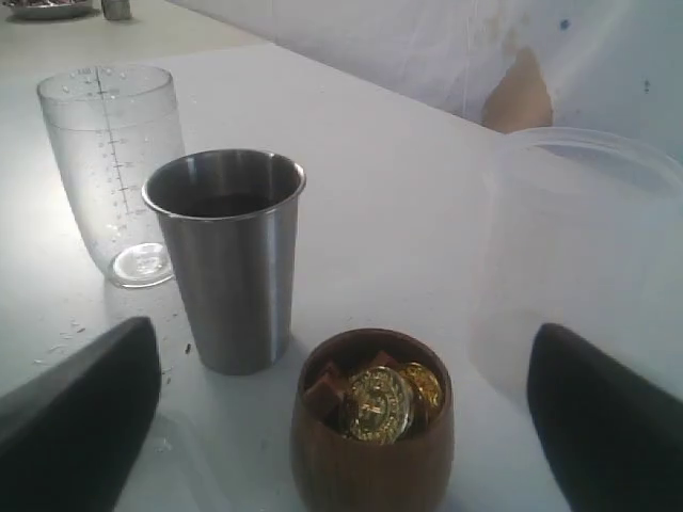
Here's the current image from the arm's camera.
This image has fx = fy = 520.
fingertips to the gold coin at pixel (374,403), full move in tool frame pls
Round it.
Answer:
1 centimeter to the right / 7 centimeters down / 8 centimeters forward
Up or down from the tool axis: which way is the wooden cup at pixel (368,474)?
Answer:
down
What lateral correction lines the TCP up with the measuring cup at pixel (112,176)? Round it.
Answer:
15 centimeters to the left
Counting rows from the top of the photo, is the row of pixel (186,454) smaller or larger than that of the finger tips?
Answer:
larger
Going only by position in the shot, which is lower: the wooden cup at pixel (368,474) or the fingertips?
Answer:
the wooden cup at pixel (368,474)
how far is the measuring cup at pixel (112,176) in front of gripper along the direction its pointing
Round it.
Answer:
25 centimeters
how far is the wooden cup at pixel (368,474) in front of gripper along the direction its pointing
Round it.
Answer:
6 centimeters
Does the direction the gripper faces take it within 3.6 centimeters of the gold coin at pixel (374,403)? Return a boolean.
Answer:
false
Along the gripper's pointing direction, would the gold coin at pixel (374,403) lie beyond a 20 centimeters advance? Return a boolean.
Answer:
false
